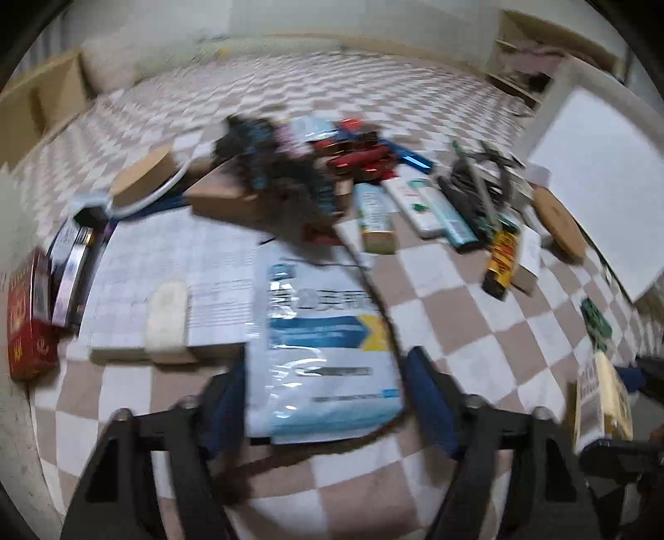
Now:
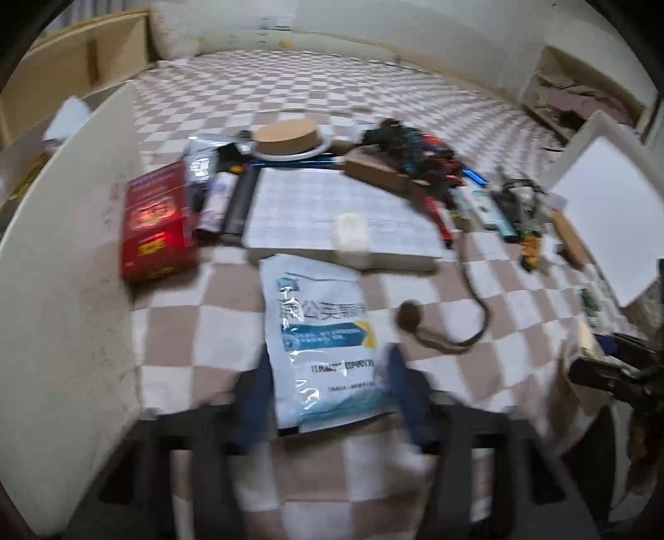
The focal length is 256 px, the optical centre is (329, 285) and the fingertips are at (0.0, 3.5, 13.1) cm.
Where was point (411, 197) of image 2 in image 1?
[279, 226]
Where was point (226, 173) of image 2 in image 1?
[77, 247]
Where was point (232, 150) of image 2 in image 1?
[85, 216]
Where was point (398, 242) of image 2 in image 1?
[228, 319]
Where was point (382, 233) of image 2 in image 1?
[210, 307]
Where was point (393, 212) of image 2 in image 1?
[239, 262]
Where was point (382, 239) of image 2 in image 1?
[205, 318]
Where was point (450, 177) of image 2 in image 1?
[367, 170]
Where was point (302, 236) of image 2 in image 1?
[119, 328]
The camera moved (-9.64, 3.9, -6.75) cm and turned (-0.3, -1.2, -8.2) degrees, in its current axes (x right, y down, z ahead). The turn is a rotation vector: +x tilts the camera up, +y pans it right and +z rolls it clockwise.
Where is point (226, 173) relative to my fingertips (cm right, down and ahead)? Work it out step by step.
In image 1: (77, 247)
Lens distortion: too large to triangulate
Depth ≈ 19.4 cm
Right of the camera ≈ -9.0 cm
Down from the camera ≈ -9.7 cm
From the fingertips = (right, down, depth) − fingertips = (-9.0, -9.7, 19.4) − (0.0, 3.5, 13.1) = (-9.0, -13.2, 6.3) cm
Between the fingers? no
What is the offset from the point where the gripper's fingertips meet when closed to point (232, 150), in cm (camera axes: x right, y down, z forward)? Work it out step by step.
In image 1: (85, 216)
Lens distortion: too large to triangulate
Depth ≈ 20.2 cm
Right of the camera ≈ -9.1 cm
Down from the camera ≈ -12.5 cm
From the fingertips = (right, down, depth) − fingertips = (-9.1, -12.5, 20.2) − (0.0, 3.5, 13.1) = (-9.1, -16.0, 7.1) cm
Between the fingers? no
